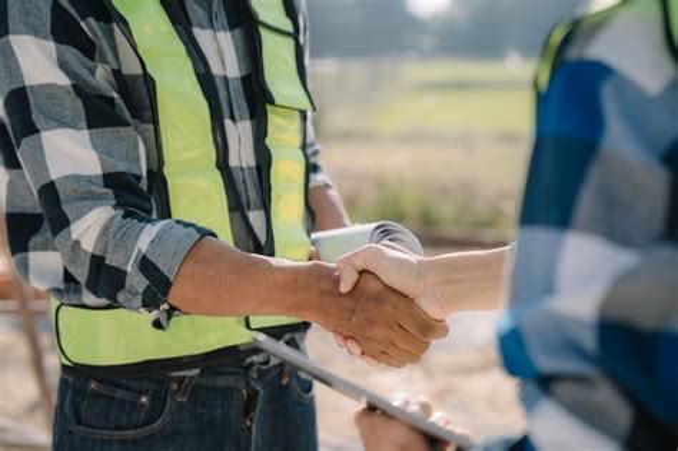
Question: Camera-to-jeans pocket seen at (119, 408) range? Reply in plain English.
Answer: It's roughly 2.16 m from the lens.

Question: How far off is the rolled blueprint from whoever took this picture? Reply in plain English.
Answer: 2.23 m from the camera.

